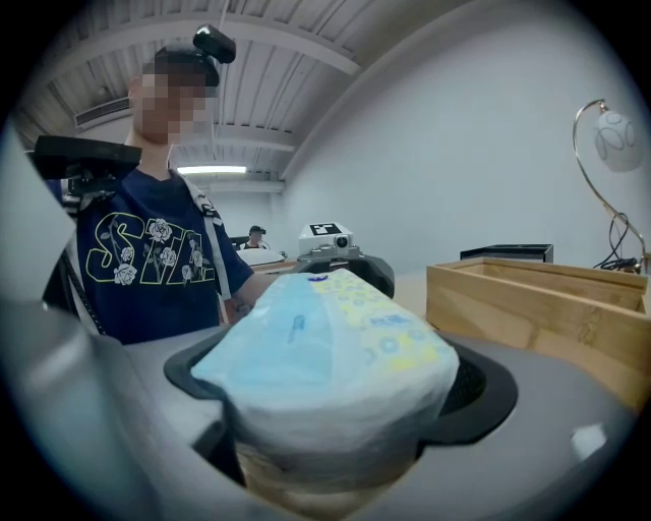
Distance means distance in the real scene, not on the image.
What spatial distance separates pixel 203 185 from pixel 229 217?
1023 millimetres

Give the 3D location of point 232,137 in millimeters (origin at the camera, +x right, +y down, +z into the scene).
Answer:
(-1572, -1977, 1900)

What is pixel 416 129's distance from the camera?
2.878ft

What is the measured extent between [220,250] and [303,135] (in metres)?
2.704

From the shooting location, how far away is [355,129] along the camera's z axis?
1371 millimetres

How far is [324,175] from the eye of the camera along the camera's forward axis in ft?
6.611

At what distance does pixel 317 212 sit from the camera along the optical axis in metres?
2.317

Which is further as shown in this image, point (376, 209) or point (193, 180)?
point (193, 180)

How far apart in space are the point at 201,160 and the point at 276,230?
8.235ft

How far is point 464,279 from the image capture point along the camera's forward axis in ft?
0.410

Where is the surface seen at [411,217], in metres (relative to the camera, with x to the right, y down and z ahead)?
(0.666, -0.326, 1.119)

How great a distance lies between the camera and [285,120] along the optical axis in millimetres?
2035

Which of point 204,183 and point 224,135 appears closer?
point 224,135

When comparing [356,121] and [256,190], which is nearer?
[356,121]

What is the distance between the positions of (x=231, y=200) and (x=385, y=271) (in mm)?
4571

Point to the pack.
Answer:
(327,356)

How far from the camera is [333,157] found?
5.861 ft

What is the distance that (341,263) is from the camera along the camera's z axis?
0.228 meters
